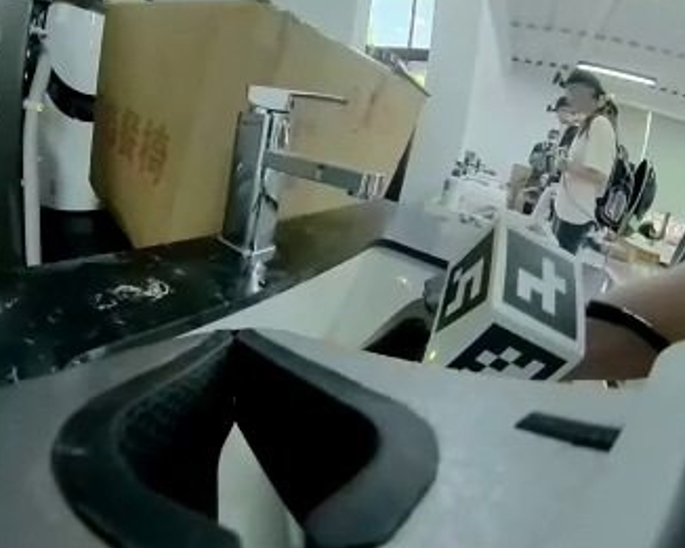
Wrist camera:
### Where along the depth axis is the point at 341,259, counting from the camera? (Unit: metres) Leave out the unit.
0.401

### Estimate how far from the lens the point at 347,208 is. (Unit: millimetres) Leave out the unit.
609

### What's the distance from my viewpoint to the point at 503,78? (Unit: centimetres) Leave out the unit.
393.2

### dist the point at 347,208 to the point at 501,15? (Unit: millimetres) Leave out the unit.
4320

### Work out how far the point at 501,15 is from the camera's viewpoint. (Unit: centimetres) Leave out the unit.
313.3

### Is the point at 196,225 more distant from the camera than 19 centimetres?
yes

